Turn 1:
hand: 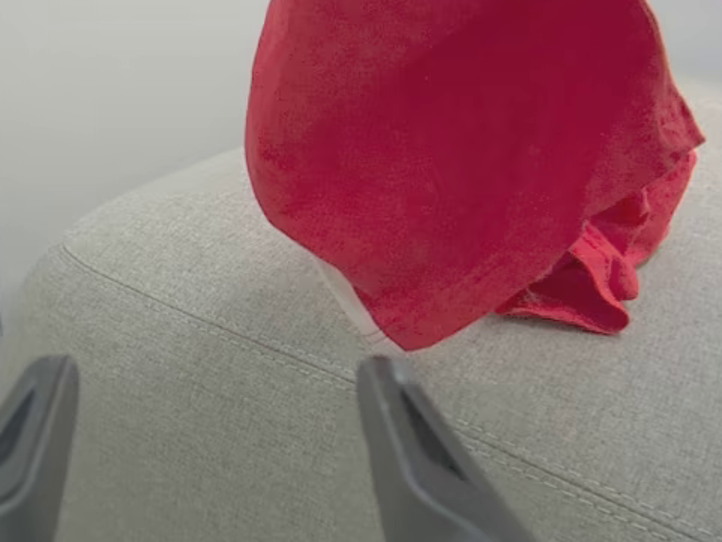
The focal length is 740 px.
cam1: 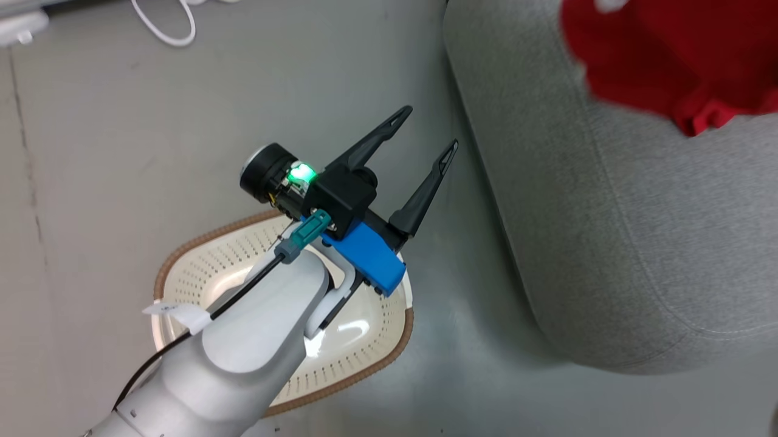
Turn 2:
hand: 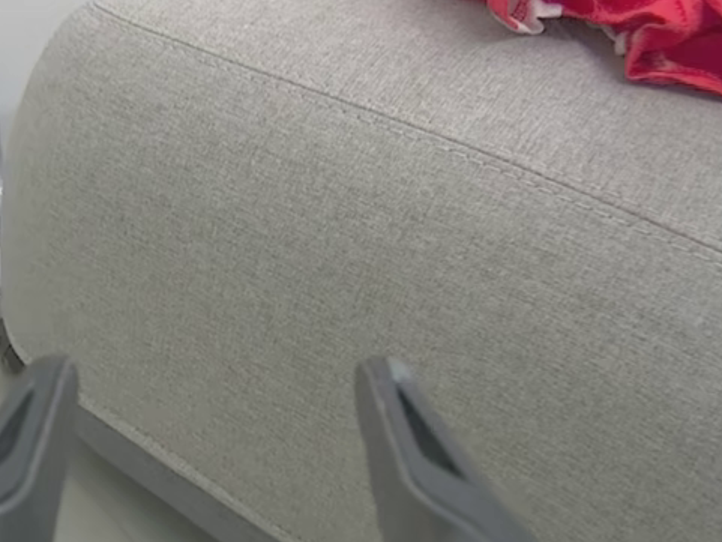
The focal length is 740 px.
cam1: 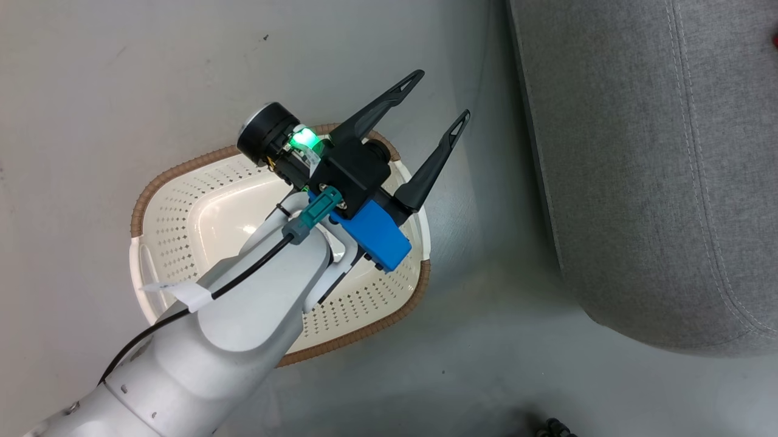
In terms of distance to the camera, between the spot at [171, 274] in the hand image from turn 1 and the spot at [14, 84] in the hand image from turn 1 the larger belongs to the spot at [14, 84] in the hand image from turn 1.
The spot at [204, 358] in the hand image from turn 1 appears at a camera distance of 14.3 inches.
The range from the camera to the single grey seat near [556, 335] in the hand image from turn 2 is 10.9 inches.
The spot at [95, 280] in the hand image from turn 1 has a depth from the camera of 15.9 inches.
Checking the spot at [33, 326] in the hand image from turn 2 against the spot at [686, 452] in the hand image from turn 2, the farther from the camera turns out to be the spot at [33, 326] in the hand image from turn 2.
